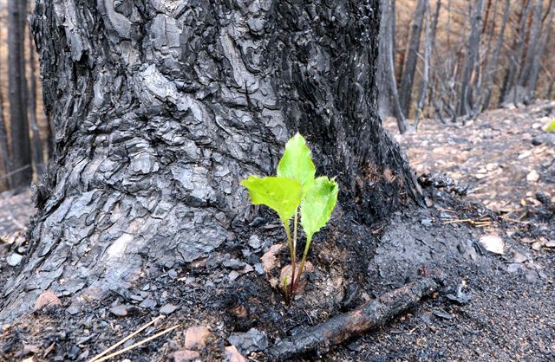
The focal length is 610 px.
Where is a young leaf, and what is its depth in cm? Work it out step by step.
Location: (318, 204)
Opposite edges: (307, 238), (327, 177)
Span in pixels = √((327 - 307)² + (238 - 177)²) = 64 px
Physical span ≈ 5.7 cm
Depth = focal length × physical span / span in pixels = 610 × 5.7 / 64 = 54.3 cm
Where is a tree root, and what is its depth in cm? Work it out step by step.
Location: (353, 321)
Opposite edges: (270, 358), (436, 285)
Span in pixels = √((436 - 270)² + (358 - 285)²) = 181 px
Physical span ≈ 16.7 cm
Depth = focal length × physical span / span in pixels = 610 × 16.7 / 181 = 56.3 cm
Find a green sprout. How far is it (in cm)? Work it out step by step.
Location: (295, 197)
Opposite edges: (293, 137), (293, 296)
Span in pixels = 296 - 137 = 159 px
Physical span ≈ 13.8 cm
Depth = focal length × physical span / span in pixels = 610 × 13.8 / 159 = 52.9 cm
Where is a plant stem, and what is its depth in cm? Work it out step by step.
Location: (294, 252)
Opposite edges: (291, 298), (297, 208)
Span in pixels = √((297 - 291)² + (298 - 208)²) = 90 px
Physical span ≈ 8.0 cm
Depth = focal length × physical span / span in pixels = 610 × 8.0 / 90 = 54.2 cm
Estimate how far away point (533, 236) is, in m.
0.82
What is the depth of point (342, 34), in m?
0.64
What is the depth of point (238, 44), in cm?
59.4
